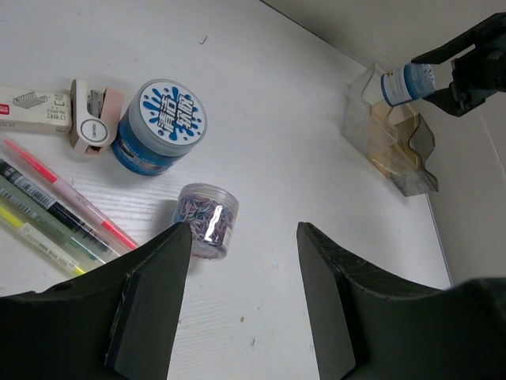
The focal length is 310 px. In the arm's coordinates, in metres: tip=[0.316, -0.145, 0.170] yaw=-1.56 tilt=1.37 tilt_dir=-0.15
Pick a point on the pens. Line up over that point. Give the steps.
Pens: pixel (78, 203)
Where the gripper would land: (134, 274)
Error right in the image ≈ -0.054 m
Error up in the image ≈ 0.051 m
Image right, in the arm's axes = (cos(yaw), sin(yaw)) = (cos(-1.56), sin(-1.56)) = (0.011, -1.000)
Image up, in the arm's axes = (-sin(yaw), cos(yaw)) = (1.000, 0.011)
Move = error right × image right + error up × image up = -0.054 × (0.011, -1.000) + 0.051 × (1.000, 0.011) = (0.050, 0.055) m
New position = tip + move = (0.316, -0.145) + (0.050, 0.055) = (0.366, -0.090) m
Distance to move = √(0.050² + 0.055²) = 0.074 m
Already lined up (within 0.02 m)? 0.074 ≥ 0.02, so no
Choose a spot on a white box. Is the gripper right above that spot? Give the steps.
White box: pixel (32, 108)
Where the gripper would land: (134, 274)
Error right in the image ≈ -0.103 m
Error up in the image ≈ 0.114 m
Image right, in the arm's axes = (cos(yaw), sin(yaw)) = (cos(-1.56), sin(-1.56)) = (0.011, -1.000)
Image up, in the arm's axes = (-sin(yaw), cos(yaw)) = (1.000, 0.011)
Move = error right × image right + error up × image up = -0.103 × (0.011, -1.000) + 0.114 × (1.000, 0.011) = (0.113, 0.104) m
New position = tip + move = (0.316, -0.145) + (0.113, 0.104) = (0.429, -0.041) m
Distance to move = √(0.113² + 0.104²) = 0.154 m
Lined up (within 0.02 m)? 0.154 ≥ 0.02, so no
